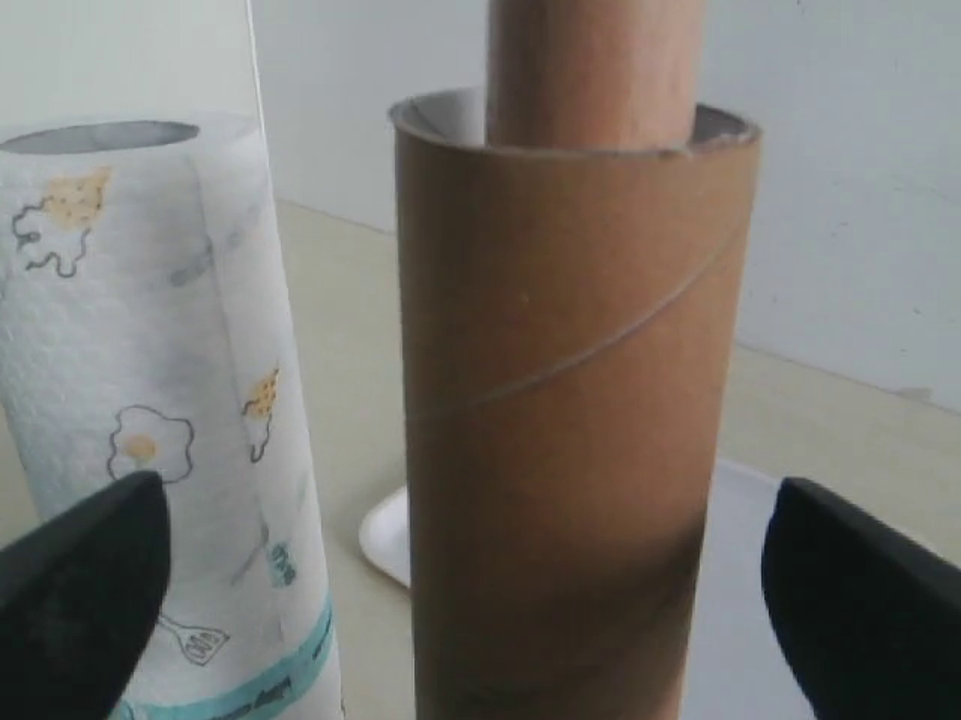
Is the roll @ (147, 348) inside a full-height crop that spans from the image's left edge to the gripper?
yes

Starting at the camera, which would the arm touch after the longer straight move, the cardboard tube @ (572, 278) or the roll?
the roll

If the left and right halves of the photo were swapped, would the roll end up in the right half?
yes

